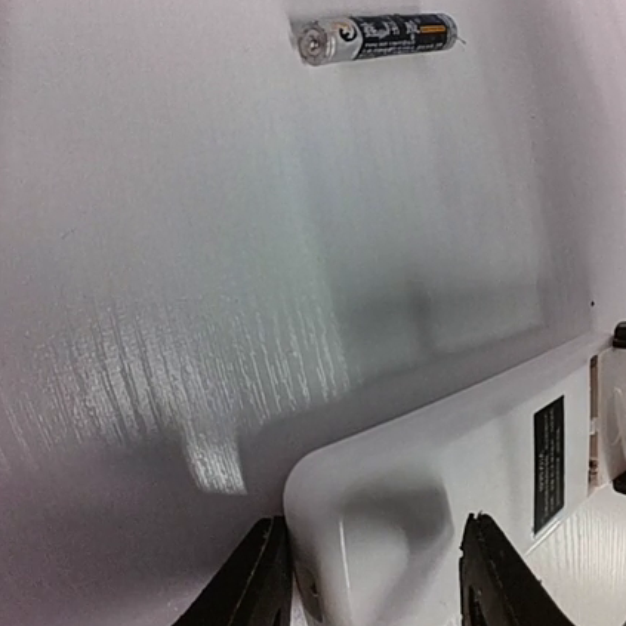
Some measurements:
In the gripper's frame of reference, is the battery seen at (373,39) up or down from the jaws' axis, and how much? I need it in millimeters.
The gripper should go 92mm up.
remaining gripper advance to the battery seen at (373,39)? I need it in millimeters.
The battery seen at (373,39): 50mm.
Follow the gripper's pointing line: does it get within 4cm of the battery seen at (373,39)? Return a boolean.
False
